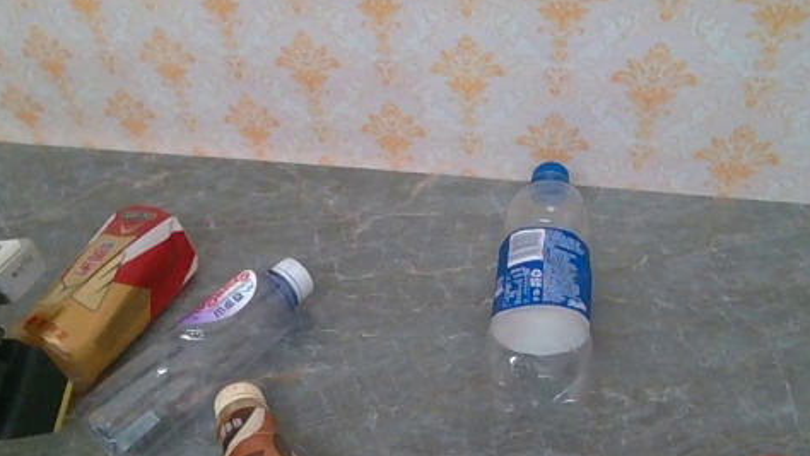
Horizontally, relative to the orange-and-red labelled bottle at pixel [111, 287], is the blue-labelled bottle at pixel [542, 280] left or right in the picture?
right
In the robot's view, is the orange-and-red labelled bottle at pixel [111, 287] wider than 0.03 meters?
yes
